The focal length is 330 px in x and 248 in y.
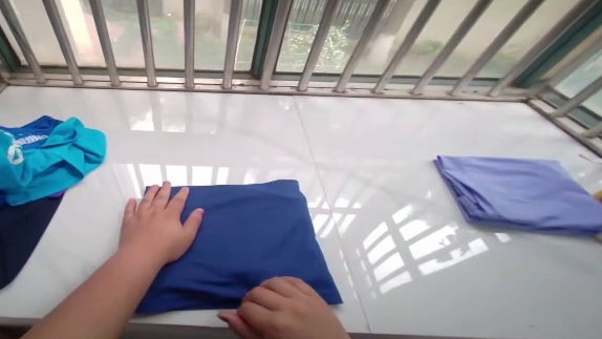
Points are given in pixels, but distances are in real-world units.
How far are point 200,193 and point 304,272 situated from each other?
226mm

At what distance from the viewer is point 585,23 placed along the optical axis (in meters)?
0.915

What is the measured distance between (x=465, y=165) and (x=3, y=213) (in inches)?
33.65

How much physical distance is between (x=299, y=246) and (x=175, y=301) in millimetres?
202

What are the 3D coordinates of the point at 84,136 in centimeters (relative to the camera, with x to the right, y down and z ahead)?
(-41.6, -8.2, 54.7)

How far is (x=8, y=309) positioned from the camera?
1.211 feet

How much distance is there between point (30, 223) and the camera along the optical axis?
44.0cm

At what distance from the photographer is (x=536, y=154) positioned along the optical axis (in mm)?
984

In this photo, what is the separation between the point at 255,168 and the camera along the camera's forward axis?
1339 mm

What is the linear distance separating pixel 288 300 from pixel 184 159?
36.53 inches

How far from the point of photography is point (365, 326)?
50.0cm

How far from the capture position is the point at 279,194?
582mm

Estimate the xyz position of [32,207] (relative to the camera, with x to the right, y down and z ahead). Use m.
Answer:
(-0.440, 0.091, 0.453)

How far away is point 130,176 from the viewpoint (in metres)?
1.200

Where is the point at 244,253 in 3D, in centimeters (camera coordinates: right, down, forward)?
(-8.4, 16.1, 48.5)

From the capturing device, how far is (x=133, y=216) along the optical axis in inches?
19.15
